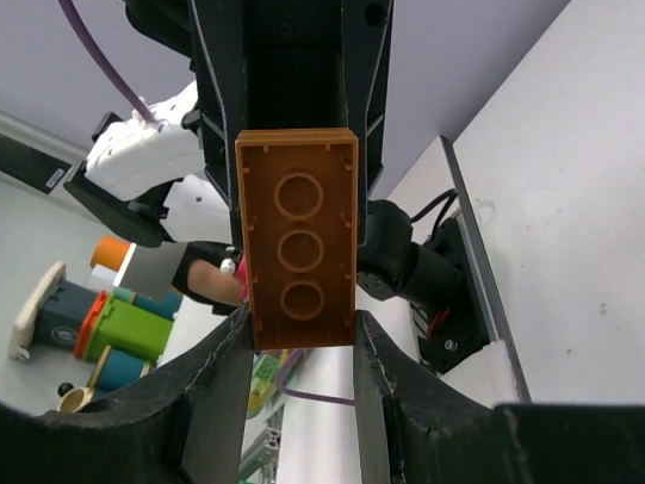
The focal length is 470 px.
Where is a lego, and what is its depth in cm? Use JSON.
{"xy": [296, 173], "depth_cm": 12.0}
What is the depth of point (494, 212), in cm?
52.2
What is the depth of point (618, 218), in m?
0.364
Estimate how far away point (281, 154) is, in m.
0.120
